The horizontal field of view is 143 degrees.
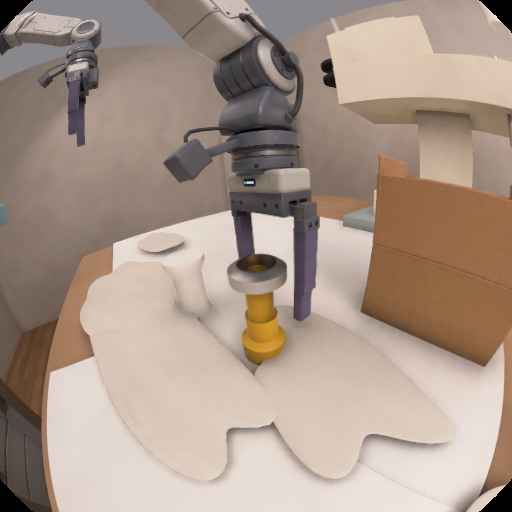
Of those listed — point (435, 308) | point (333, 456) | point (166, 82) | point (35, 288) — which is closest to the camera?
point (333, 456)

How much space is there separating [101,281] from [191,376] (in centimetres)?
34.9

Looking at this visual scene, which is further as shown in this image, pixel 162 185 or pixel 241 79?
pixel 162 185

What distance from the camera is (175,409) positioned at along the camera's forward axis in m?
0.128

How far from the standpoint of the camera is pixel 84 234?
4.692ft

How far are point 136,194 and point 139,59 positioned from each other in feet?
4.951

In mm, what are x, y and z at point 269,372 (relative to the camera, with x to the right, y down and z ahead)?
(12, 104, 163)

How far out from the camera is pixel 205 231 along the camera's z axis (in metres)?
0.659

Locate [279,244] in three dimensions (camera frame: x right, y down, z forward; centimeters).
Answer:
(5.6, -2.7, 48.5)

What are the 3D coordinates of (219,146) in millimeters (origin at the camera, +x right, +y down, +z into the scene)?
(-28, -84, 140)

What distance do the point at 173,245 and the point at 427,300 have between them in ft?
1.780

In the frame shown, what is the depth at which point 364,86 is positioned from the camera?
17.52 inches

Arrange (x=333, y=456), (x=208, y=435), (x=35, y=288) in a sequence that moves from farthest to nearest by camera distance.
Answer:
(x=35, y=288)
(x=208, y=435)
(x=333, y=456)

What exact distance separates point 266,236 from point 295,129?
389mm

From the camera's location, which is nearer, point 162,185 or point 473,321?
point 473,321

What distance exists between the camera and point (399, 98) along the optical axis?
0.383 meters

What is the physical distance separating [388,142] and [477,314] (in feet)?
5.625

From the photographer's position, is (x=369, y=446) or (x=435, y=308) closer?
(x=369, y=446)

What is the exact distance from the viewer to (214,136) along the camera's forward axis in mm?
1974

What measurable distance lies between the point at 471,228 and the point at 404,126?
1676 millimetres

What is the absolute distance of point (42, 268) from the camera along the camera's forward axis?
1.182 m

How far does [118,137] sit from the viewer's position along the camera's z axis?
137.6 centimetres

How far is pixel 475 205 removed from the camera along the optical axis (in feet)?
0.319
